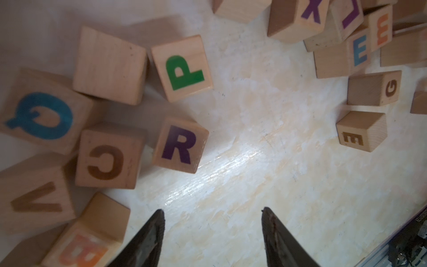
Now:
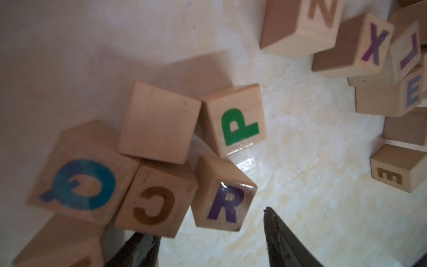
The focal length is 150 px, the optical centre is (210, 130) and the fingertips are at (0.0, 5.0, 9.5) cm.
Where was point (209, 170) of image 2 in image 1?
[163, 118]
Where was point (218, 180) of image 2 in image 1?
[168, 122]
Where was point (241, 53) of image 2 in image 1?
[195, 17]
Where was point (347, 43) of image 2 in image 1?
[288, 3]
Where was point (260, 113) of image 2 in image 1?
[204, 62]
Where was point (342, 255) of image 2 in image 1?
[316, 219]
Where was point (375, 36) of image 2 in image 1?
out of view
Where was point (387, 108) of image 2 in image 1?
[339, 68]
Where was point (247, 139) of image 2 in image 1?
[194, 85]
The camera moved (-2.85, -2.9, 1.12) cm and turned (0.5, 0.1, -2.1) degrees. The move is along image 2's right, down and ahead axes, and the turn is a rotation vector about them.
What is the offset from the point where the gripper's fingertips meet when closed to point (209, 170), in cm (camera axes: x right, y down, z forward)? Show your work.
In image 1: (163, 118)
Lens distortion: small
Without the rotation = (163, 118) rotated by (-0.5, -0.1, 2.1) degrees = (163, 118)
Disparity in y = 118 - 170 = -52 px
Pixels from centre = 118 - 130 = -12 px
Depth = (focal length · move down - pixels from centre · move ahead) / disparity = (150 · (-2.9) - (-12) · 1.12) / (-52) = (-435 - (-13.44)) / (-52) = -421.56 / (-52) = 8.1 cm
Right of the camera ≈ -0.1 cm
Down from the camera ≈ 2.0 cm
From the fingertips = (right, down, depth) - fingertips = (-0.1, 2.0, 8.1) - (0.0, 5.0, 9.5) = (-0.1, -3.0, -1.4) cm
Between the fingers? no
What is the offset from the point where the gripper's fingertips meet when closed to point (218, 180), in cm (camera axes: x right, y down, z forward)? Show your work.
In image 1: (168, 122)
Lens distortion: small
Without the rotation = (168, 122) rotated by (-0.5, -0.1, 2.1) degrees = (168, 122)
Disparity in y = 122 - 180 = -58 px
Pixels from centre = 122 - 130 = -8 px
Depth = (focal length · move down - pixels from centre · move ahead) / disparity = (150 · (-2.9) - (-8) · 1.12) / (-58) = (-435 - (-8.96)) / (-58) = -426.04 / (-58) = 7.3 cm
Right of the camera = (x - centre x) · depth / focal length = (218 - 210) · 7.3 / 150 = 0.4 cm
Down from the camera = (y - centre y) · depth / focal length = (180 - 130) · 7.3 / 150 = 2.4 cm
From the fingertips = (right, down, depth) - fingertips = (0.4, 2.4, 7.3) - (0.0, 5.0, 9.5) = (0.4, -2.6, -2.2) cm
Between the fingers? no
